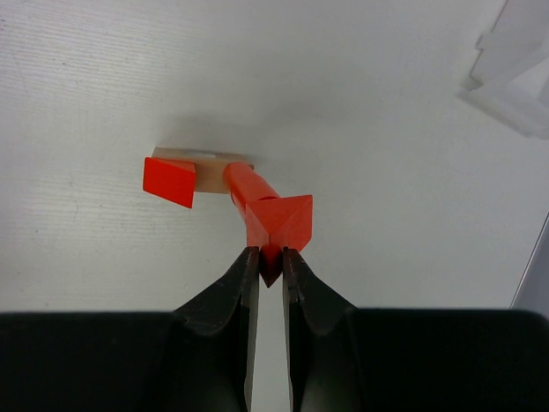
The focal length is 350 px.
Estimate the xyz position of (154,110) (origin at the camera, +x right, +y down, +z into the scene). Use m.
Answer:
(-0.102, -0.081, 0.294)

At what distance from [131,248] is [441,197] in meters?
0.343

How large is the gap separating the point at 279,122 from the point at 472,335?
30.7cm

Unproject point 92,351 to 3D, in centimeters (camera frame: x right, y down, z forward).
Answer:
(-1.7, 1.3, 3.1)

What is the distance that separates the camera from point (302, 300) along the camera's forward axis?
8.7 centimetres

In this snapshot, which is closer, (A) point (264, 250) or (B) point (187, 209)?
(A) point (264, 250)

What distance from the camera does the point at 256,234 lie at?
0.530ft

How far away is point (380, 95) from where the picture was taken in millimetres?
343

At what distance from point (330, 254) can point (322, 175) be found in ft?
0.305

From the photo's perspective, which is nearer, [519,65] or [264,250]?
[264,250]

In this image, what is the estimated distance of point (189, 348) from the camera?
4.4 centimetres

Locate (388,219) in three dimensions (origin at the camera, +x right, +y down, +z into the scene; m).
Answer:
(0.129, 0.015, 0.394)

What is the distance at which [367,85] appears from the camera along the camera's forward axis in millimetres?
337

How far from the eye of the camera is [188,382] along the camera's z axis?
0.050 m

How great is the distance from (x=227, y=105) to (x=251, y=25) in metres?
0.069

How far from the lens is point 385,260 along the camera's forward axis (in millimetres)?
412

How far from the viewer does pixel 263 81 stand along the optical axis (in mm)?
310

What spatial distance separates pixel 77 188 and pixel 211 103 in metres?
0.138

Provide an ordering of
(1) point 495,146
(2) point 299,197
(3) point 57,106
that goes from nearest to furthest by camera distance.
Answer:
(2) point 299,197
(3) point 57,106
(1) point 495,146

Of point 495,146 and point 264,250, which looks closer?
point 264,250

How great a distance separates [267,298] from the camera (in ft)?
1.264

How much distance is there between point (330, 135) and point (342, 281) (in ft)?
0.561

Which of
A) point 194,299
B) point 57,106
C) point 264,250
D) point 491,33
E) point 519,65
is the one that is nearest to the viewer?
point 194,299
